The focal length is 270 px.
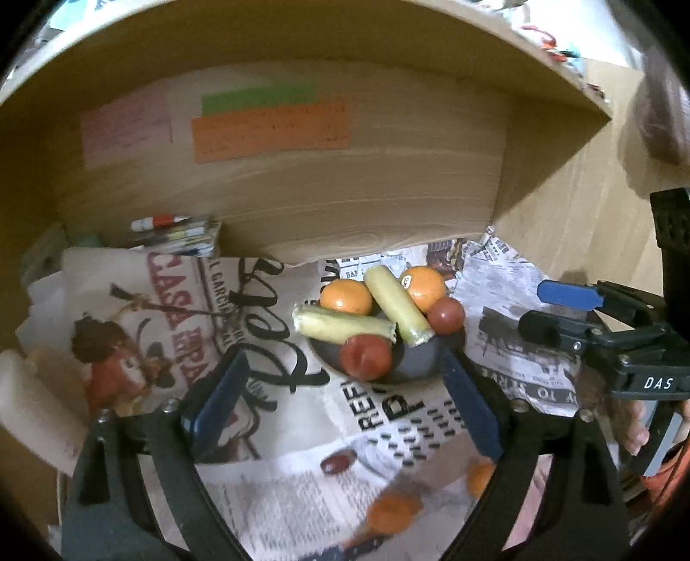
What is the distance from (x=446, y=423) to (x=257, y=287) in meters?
0.26

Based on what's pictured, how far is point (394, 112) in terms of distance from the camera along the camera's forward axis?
319 millimetres

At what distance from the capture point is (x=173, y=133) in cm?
24.3

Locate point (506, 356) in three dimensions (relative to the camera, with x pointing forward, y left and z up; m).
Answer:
(0.287, -0.208, -0.100)

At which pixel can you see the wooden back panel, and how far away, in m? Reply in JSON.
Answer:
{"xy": [345, 206], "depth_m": 0.383}

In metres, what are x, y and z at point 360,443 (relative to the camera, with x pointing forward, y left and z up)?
(0.209, -0.014, -0.150)

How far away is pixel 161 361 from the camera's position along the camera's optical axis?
0.781 ft

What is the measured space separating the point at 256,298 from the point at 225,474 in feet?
0.70

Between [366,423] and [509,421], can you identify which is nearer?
[509,421]

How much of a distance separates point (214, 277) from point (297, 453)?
0.19 meters

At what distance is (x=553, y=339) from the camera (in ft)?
0.35

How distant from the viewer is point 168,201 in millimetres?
288

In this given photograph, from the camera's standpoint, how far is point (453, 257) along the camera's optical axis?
19.42 inches

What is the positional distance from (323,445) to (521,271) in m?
0.45

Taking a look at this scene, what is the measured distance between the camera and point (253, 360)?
0.28 metres

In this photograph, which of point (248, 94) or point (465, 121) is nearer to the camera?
point (248, 94)

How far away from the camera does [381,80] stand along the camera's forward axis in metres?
0.29

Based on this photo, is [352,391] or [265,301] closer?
[352,391]

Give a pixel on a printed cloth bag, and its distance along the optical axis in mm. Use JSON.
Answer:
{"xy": [172, 328], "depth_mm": 247}
